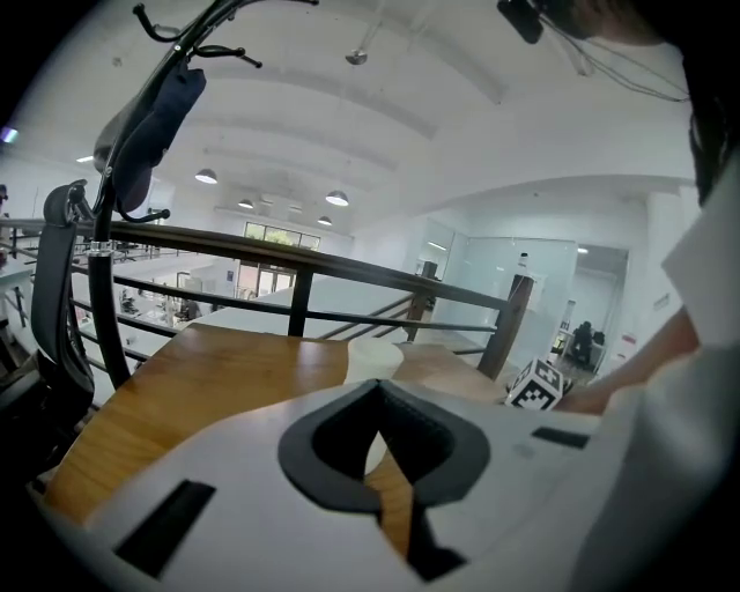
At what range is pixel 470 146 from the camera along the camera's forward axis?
1.819 metres

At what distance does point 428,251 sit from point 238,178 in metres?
5.960

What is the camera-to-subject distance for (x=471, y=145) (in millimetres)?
1795

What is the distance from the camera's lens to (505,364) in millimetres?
2539

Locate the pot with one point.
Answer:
(372, 356)

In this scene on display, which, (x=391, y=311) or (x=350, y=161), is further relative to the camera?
(x=350, y=161)

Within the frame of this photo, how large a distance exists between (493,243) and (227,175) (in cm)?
752.7

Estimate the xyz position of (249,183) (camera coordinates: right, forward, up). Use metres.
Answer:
(-3.817, 4.238, 3.514)

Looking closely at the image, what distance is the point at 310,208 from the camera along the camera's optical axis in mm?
5425

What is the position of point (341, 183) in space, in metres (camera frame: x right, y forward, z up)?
(-0.837, 4.392, 3.170)

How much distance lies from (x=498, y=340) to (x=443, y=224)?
3.291 metres

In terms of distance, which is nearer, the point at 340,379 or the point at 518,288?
the point at 340,379

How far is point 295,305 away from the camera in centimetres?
62.1

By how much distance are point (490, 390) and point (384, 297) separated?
6.369ft

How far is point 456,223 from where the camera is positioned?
3.720 m

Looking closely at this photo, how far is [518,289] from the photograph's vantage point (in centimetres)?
127.0

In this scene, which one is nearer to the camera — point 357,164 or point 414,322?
point 414,322

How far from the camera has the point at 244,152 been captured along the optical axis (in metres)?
3.121
